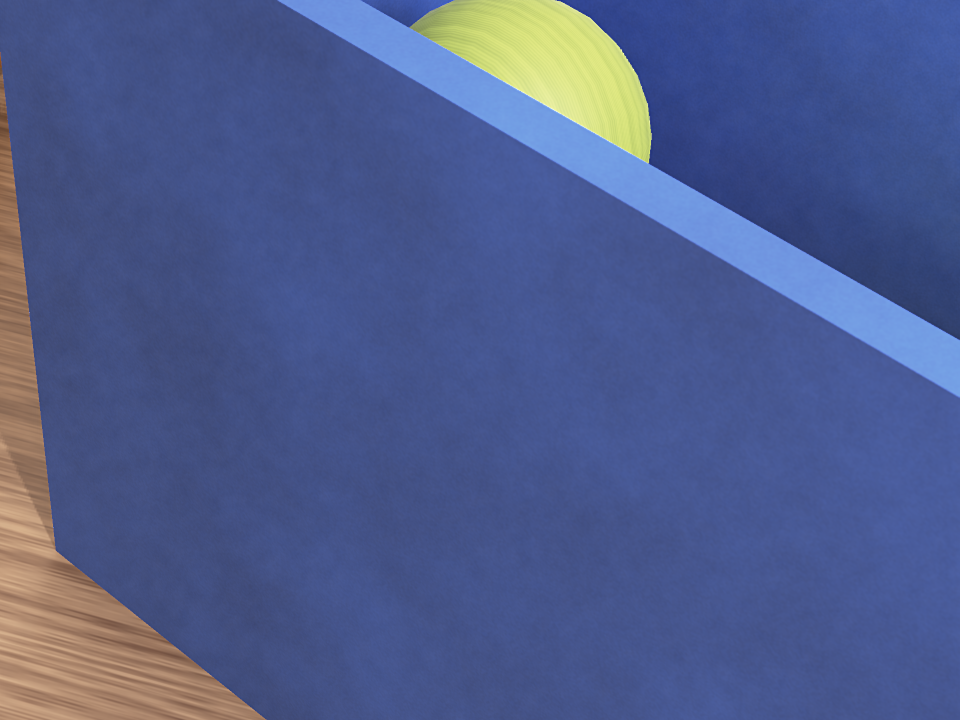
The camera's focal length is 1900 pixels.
### Could you work out the distance between the surface at (496, 681) and the surface at (278, 200)?
A: 0.06 m
B: 0.11 m
B: 0.11 m

### I'm trying to figure out if the surface at (240, 421) or the surface at (859, 78) is closer to the camera. Which?
A: the surface at (240, 421)
B: the surface at (859, 78)
A: the surface at (240, 421)

### Depth of the surface at (491, 590) from the viewer?
A: 0.14 m
B: 0.39 m
C: 0.24 m
D: 0.63 m
B: 0.39 m

